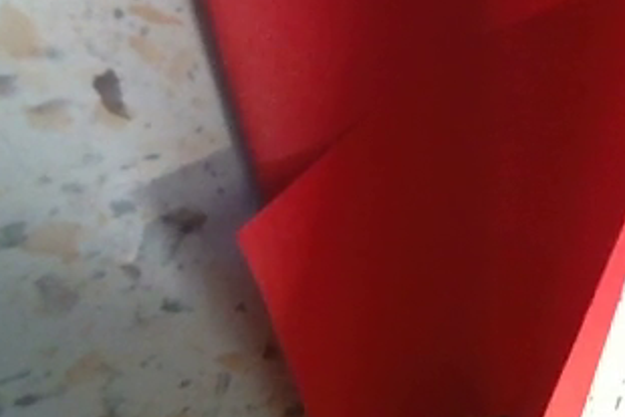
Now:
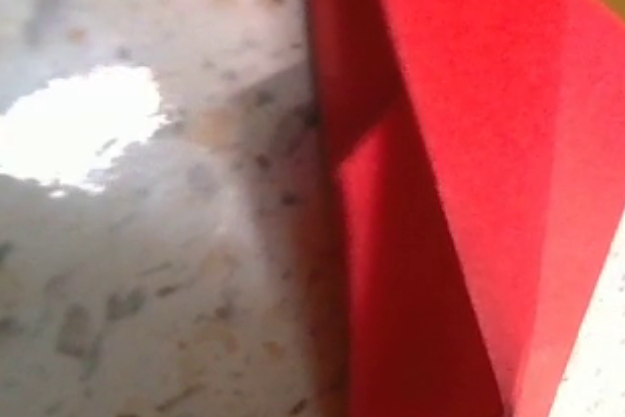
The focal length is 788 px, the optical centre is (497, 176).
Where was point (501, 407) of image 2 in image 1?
on the gripper
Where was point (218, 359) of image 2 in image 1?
out of view
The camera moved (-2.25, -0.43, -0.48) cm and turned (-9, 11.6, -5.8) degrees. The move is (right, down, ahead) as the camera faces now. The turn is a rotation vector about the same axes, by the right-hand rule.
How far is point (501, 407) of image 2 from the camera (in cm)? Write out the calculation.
In image 1: it moves with the camera, so can't triangulate
Estimated depth ~ 9.2 cm
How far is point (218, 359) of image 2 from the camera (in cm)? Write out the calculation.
In image 1: out of view, so can't triangulate
Estimated depth ~ 6.1 cm
